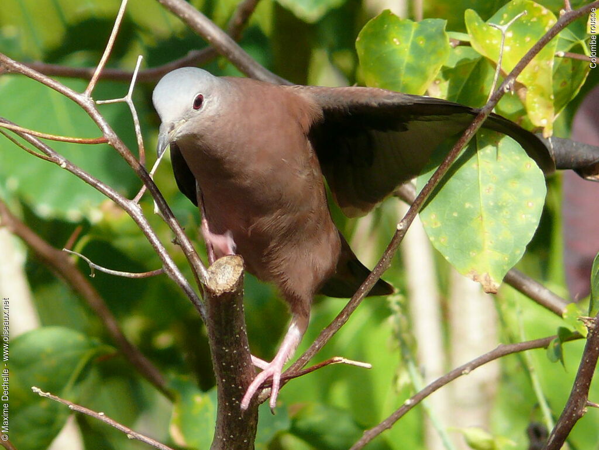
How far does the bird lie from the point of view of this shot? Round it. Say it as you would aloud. Forty-seven centimetres.
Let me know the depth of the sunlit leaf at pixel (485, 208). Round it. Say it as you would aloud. Forty-two centimetres.
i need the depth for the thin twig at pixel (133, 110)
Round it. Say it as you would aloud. Thirty-seven centimetres.
